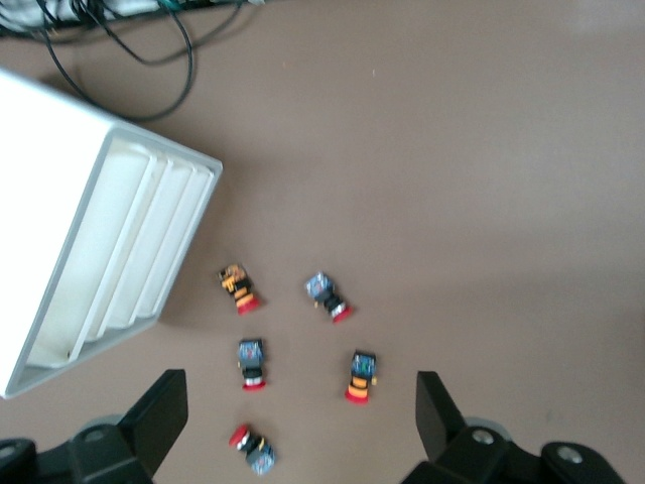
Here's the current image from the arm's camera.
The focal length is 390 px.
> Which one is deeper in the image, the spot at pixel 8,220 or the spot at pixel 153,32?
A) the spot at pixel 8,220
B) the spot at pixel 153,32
B
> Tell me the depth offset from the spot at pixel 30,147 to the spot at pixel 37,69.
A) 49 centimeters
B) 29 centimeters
B
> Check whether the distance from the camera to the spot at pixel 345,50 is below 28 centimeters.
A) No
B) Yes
A
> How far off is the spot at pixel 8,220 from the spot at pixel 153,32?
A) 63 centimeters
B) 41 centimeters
B
